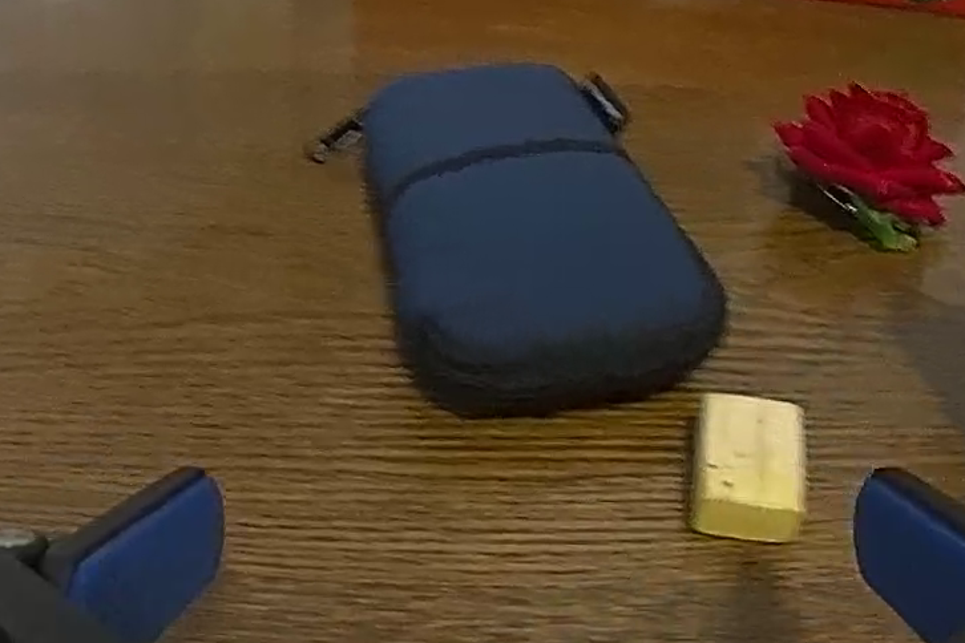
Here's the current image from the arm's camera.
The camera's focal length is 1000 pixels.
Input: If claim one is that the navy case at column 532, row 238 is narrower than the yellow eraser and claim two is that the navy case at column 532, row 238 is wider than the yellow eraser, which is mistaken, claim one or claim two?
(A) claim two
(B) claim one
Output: (B) claim one
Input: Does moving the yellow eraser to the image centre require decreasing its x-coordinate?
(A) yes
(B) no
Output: (A) yes
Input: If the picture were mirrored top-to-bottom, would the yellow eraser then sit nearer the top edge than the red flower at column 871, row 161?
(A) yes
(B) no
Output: (A) yes
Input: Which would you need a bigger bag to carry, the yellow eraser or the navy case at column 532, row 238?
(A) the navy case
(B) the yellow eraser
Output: (A) the navy case
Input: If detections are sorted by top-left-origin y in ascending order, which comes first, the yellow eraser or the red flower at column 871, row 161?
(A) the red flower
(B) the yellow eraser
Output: (A) the red flower
